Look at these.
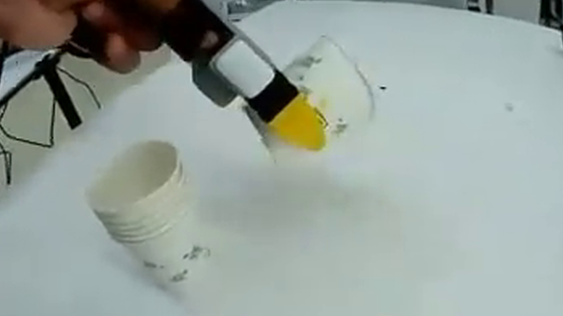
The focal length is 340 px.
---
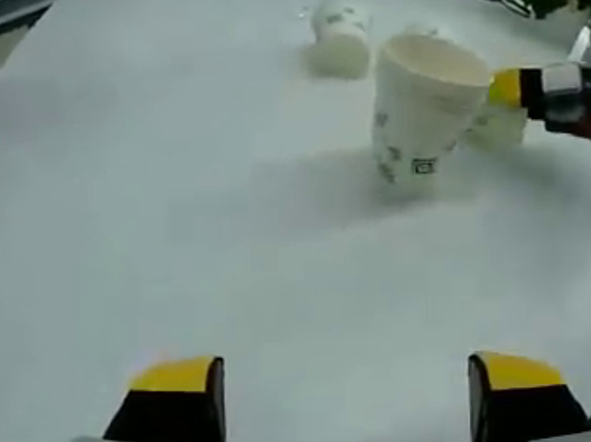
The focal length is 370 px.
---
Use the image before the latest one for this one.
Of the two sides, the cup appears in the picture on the left.
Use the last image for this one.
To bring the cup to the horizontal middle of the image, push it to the left.
